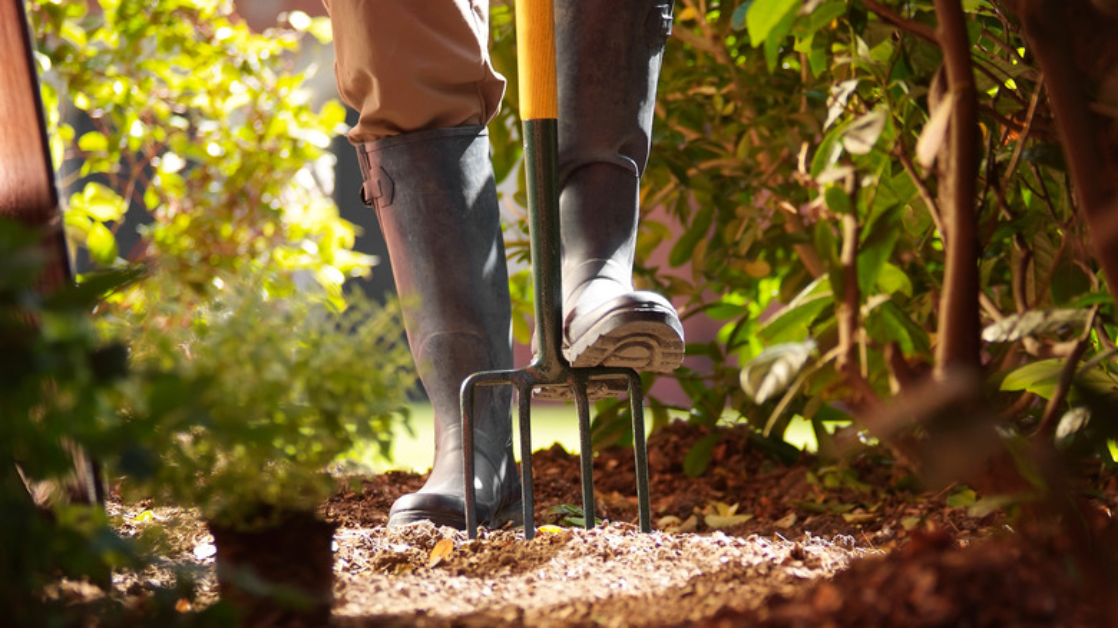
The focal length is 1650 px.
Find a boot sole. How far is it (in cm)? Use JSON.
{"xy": [621, 353], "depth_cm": 171.2}
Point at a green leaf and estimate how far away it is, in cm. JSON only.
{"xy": [1035, 324], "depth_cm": 111.7}
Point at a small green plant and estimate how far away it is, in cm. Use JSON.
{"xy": [258, 399], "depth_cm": 100.8}
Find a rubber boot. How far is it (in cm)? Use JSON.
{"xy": [449, 307], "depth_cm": 191.0}
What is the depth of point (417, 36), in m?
1.846
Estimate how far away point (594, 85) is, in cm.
189.7
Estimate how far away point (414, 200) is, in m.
1.909
